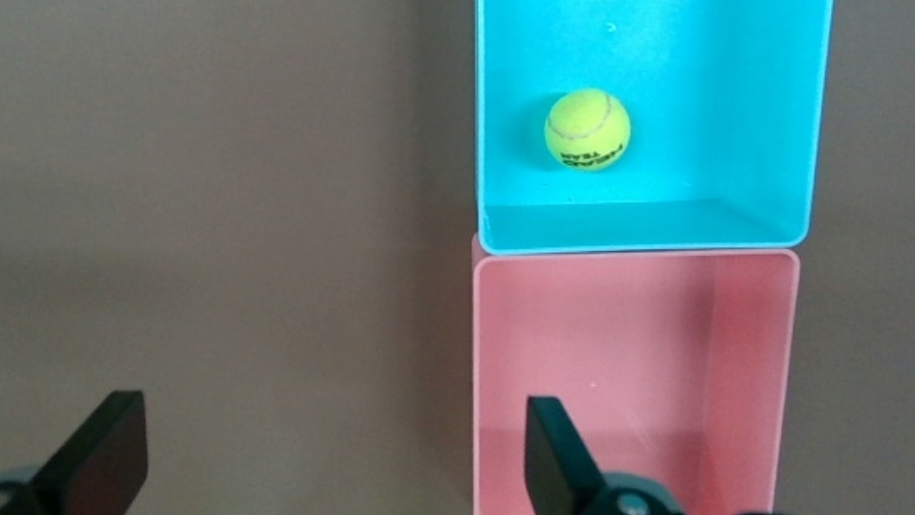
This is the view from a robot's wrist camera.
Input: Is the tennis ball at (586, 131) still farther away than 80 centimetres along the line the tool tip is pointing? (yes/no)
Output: no
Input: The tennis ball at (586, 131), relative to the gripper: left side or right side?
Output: right
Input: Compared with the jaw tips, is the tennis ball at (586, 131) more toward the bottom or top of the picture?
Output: top
